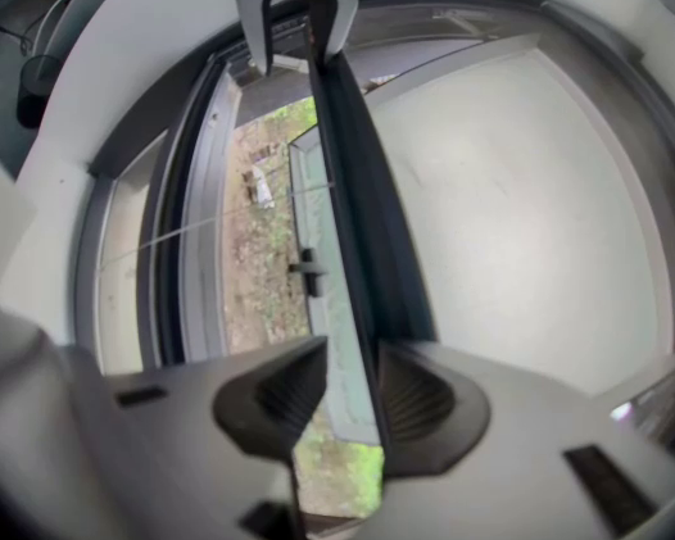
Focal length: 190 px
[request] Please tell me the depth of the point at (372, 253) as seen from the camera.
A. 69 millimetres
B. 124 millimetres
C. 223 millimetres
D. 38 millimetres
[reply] B
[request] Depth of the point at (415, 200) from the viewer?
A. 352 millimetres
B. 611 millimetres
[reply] A
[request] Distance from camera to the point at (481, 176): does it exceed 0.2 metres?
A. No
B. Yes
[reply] B
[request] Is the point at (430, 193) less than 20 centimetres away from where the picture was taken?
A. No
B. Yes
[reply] A
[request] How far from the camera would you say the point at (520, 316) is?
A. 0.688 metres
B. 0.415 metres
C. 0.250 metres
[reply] C
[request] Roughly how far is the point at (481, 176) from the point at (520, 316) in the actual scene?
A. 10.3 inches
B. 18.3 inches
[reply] A
